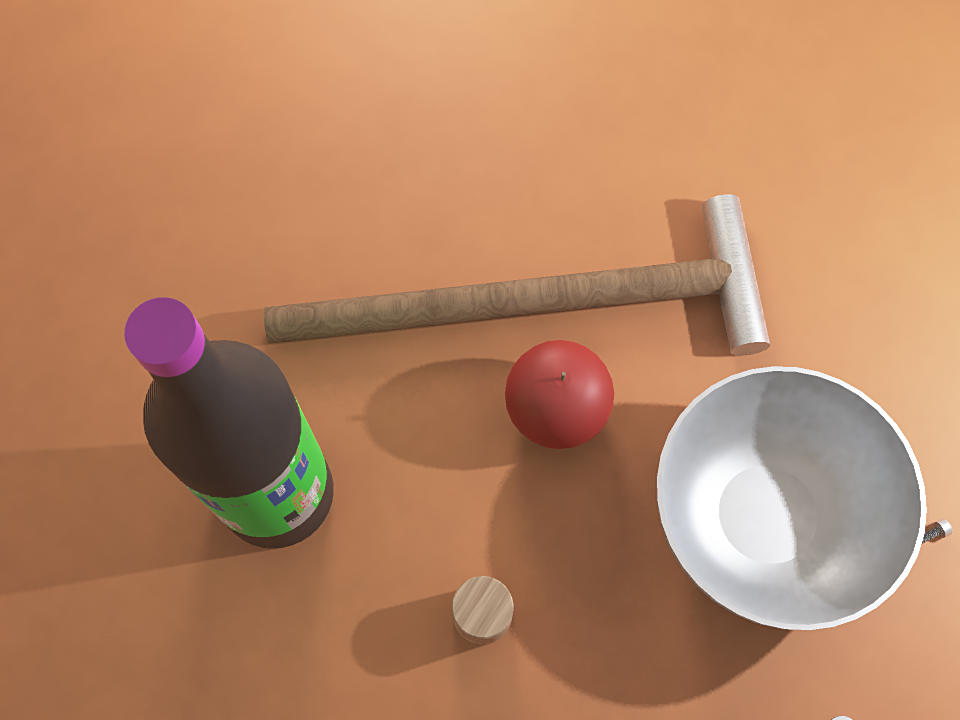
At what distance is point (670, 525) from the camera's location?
737 mm

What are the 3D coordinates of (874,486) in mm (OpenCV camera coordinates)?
(252, 81, 755)

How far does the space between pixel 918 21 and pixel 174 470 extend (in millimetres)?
656

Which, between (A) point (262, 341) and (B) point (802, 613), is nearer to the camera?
(B) point (802, 613)

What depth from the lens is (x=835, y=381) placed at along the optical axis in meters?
0.74

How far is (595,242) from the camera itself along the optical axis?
2.758ft

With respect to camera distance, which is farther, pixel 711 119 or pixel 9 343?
pixel 711 119

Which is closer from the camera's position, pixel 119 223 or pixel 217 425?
pixel 217 425

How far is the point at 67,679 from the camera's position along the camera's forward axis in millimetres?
742

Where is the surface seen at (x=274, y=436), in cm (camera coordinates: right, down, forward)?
(-10.3, 3.8, 59.4)

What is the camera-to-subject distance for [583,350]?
0.76 meters

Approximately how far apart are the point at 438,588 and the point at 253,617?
11.9cm

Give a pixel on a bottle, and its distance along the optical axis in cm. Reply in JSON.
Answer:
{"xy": [229, 427], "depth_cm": 56.8}

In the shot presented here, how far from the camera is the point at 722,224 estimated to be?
81.7 centimetres

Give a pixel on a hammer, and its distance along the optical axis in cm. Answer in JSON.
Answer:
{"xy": [557, 294], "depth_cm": 80.1}

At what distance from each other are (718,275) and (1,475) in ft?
1.63

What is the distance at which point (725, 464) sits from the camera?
781 mm

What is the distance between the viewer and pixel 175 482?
783 millimetres

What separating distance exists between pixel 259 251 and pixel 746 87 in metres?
0.38
